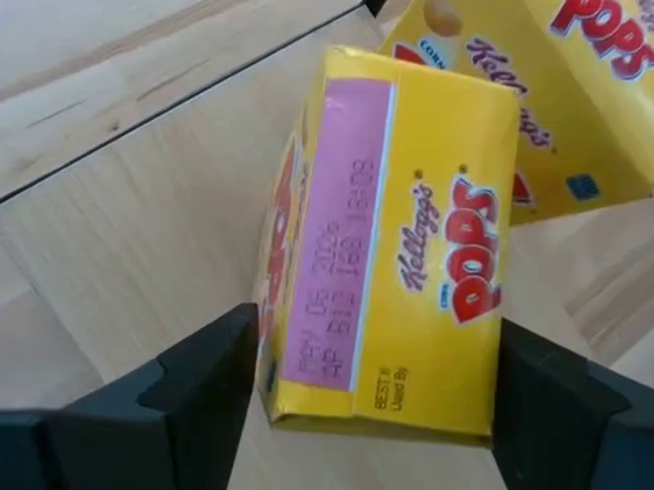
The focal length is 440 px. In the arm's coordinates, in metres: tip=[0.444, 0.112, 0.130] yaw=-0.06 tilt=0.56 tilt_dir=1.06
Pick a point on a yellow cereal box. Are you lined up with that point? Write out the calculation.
Yellow cereal box: pixel (379, 279)
Going straight down, the gripper lands at: (363, 325)
Gap right in the image ~ -0.008 m, after correcting for the viewing angle (in raw pixels, the point is right of the landing spot)
Gap up in the image ~ 0.010 m
Image right, in the arm's axes = (cos(yaw), sin(yaw)) = (cos(-0.06), sin(-0.06)) = (0.998, -0.060)
Image up, in the arm's axes = (-sin(yaw), cos(yaw)) = (0.060, 0.998)
Move = gap right * image right + gap up * image up = -0.008 * (0.998, -0.060) + 0.010 * (0.060, 0.998) = (-0.007, 0.010) m
New position = tip + move = (0.444, 0.112) + (-0.007, 0.010) = (0.437, 0.122) m
Distance to move = sqrt((-0.007)**2 + 0.010**2) = 0.012 m
Lined up (within 0.02 m)? 0.012 < 0.02, so yes
